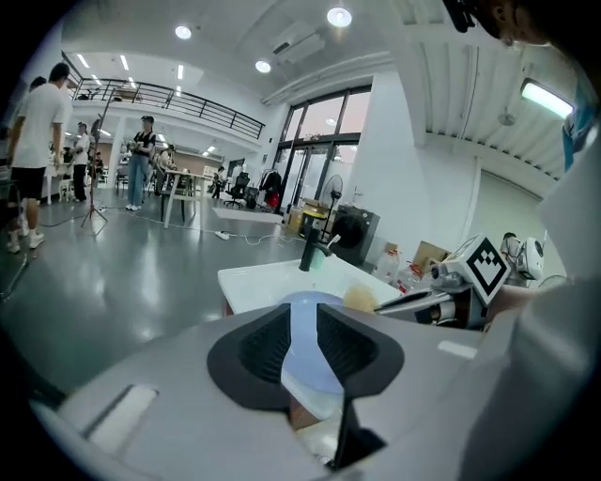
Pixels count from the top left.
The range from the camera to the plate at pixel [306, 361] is 19.4 cm.
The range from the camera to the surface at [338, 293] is 46.9 cm.
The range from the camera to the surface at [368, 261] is 249.6 cm.
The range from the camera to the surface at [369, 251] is 250.3 cm.
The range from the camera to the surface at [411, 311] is 12.9 cm.
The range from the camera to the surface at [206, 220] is 204.3 cm.
